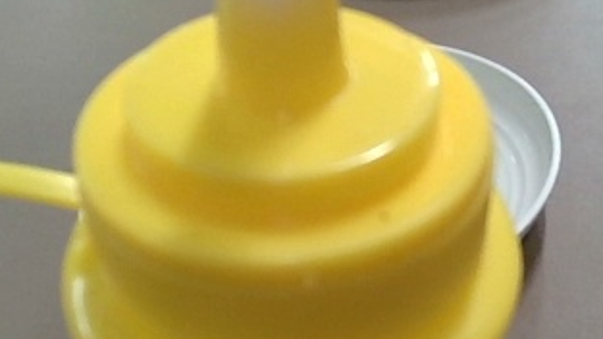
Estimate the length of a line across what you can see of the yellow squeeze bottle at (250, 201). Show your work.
True size ≈ 4.8 cm
Edges: (75, 135), (515, 302)
Size in pixels = √((515 − 75)² + (302 − 135)²) = 471 px
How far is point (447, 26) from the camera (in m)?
0.450
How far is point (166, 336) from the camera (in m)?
0.063
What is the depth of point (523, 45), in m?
0.418
